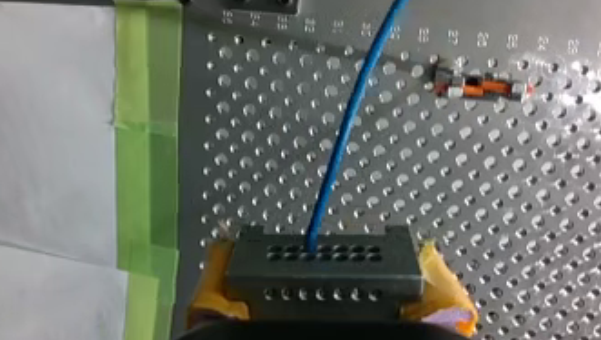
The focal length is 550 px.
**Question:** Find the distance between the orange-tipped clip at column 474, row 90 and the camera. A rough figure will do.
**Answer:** It's roughly 9 in from the lens.

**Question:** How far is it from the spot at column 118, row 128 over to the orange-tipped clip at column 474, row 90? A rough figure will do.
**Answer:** My estimate is 12 in.

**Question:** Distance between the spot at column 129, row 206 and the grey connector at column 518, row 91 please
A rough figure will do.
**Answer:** They're about 13 in apart.

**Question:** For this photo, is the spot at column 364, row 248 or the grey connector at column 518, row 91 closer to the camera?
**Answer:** The spot at column 364, row 248.

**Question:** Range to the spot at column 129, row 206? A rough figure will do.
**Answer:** The spot at column 129, row 206 sits about 17 in away.

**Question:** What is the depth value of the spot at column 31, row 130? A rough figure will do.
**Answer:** About 17 in.

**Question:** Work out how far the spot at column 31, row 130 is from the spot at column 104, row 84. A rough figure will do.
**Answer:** Around 3 in.

